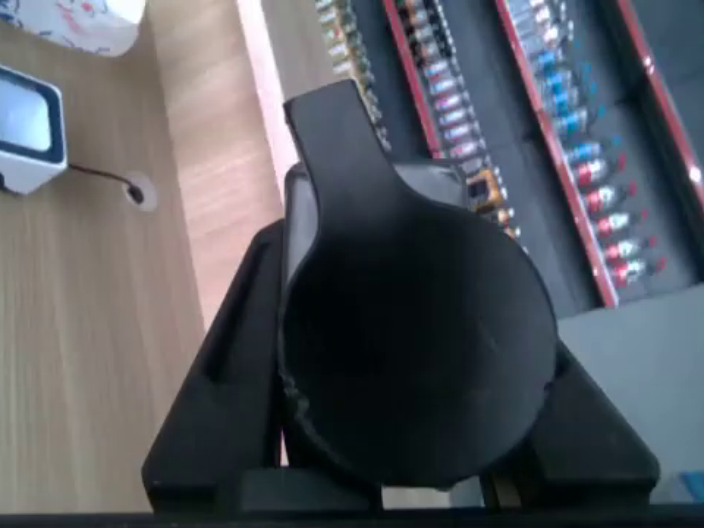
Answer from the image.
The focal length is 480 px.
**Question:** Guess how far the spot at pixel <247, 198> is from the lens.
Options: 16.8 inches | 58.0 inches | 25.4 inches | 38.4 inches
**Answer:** 25.4 inches

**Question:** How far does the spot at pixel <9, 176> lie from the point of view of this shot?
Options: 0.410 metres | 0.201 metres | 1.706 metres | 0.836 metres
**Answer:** 0.410 metres

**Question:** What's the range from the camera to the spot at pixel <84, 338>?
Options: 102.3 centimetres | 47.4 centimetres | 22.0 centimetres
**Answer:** 47.4 centimetres

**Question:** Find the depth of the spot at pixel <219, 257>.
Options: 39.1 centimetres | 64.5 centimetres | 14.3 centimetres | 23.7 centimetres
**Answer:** 64.5 centimetres

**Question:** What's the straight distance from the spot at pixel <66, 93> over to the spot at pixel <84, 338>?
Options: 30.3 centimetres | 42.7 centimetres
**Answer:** 30.3 centimetres

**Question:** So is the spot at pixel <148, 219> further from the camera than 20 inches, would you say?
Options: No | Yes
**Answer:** Yes

